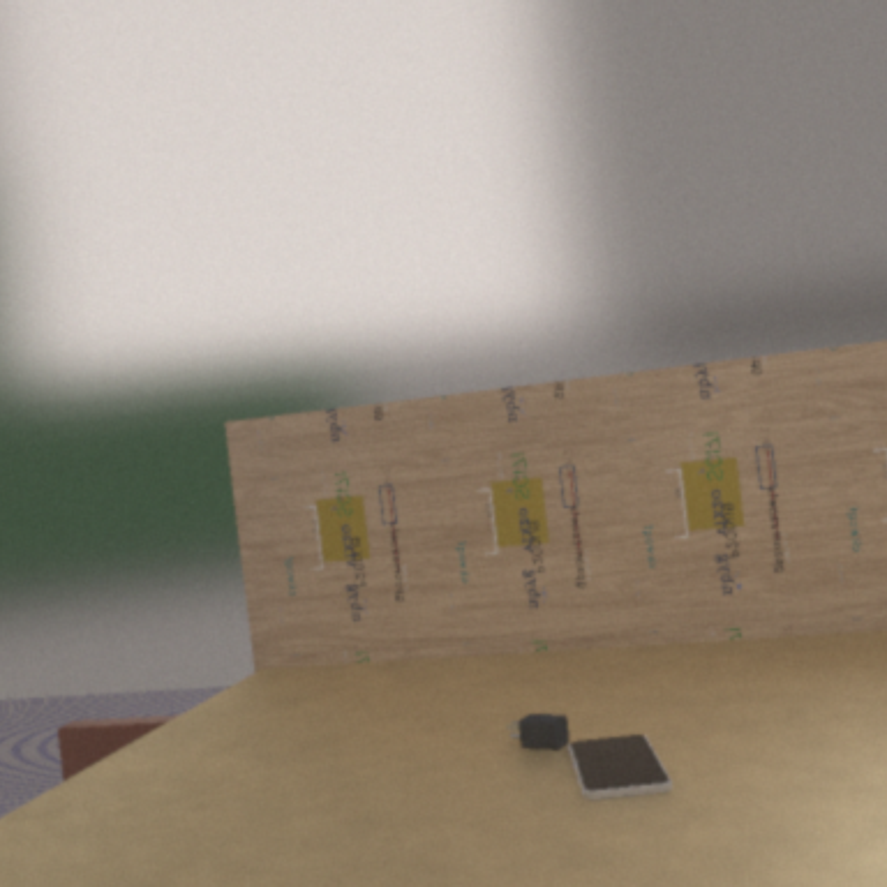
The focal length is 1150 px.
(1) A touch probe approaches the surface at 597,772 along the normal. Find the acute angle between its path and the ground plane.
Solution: Approx. 90 degrees.
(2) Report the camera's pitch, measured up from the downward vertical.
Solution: Approx. 89 degrees.
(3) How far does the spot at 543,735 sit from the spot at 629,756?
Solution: Approx. 104 millimeters.
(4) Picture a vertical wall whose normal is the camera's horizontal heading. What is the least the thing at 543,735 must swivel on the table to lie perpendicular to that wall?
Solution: Approx. 59 degrees.
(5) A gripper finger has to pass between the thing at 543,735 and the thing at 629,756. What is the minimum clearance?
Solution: Approx. 11 millimeters.
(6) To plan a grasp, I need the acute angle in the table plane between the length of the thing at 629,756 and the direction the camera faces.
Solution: Approx. 1 degree.
